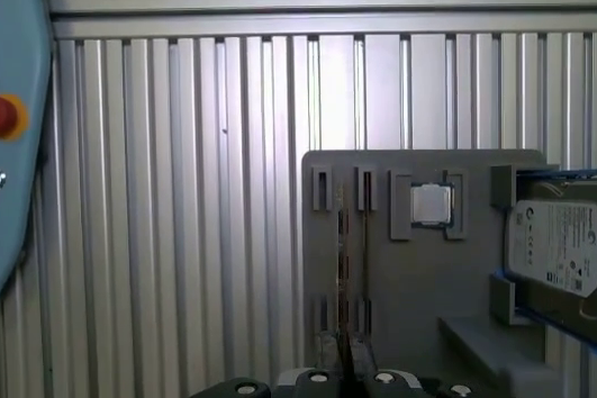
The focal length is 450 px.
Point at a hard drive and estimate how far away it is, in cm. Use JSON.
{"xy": [587, 261], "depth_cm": 26.6}
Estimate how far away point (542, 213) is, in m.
0.313
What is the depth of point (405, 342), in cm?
37.8
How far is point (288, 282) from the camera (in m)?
0.383
